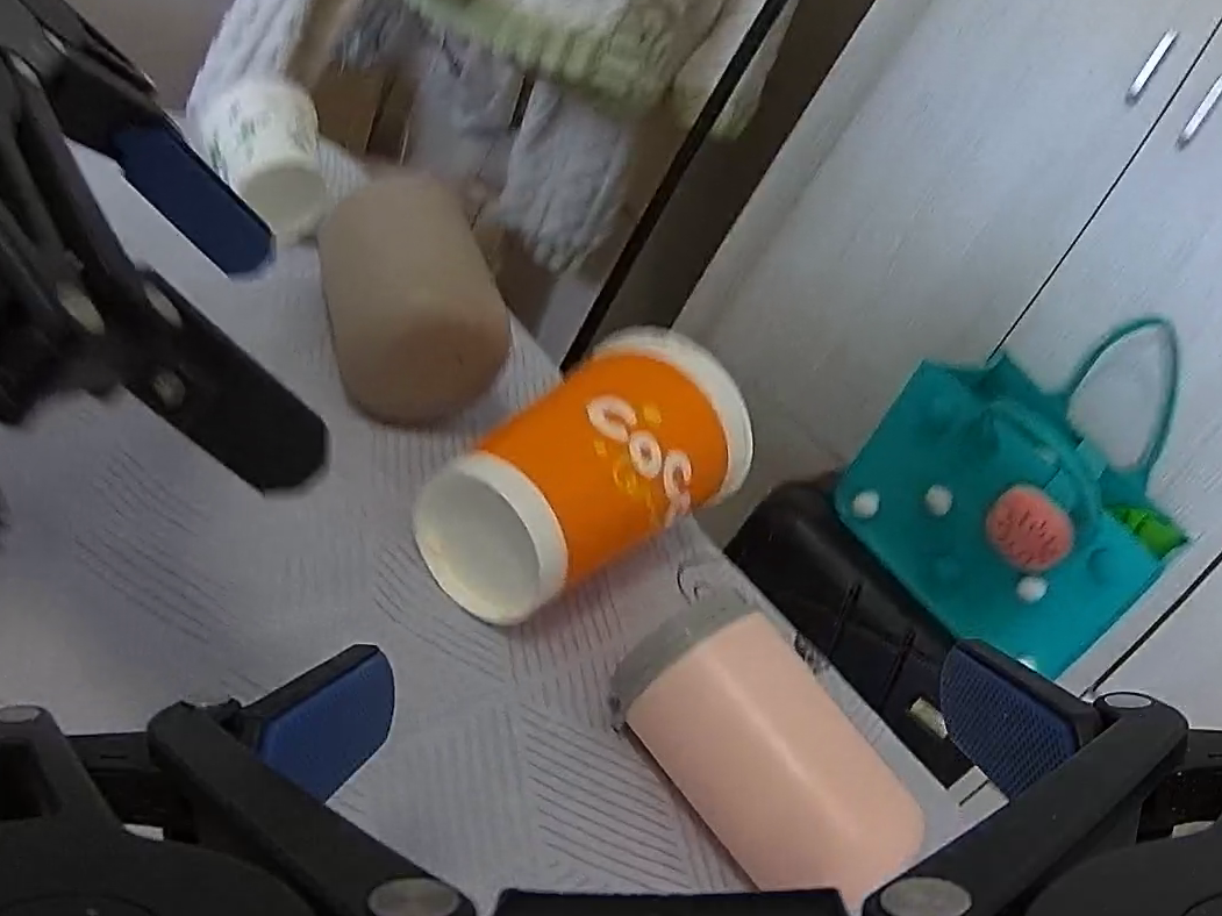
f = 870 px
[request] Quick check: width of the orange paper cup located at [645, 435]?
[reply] 6.5 centimeters
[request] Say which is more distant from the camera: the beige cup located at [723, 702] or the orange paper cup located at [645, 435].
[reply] the orange paper cup
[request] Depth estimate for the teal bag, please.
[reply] 74.4 centimeters
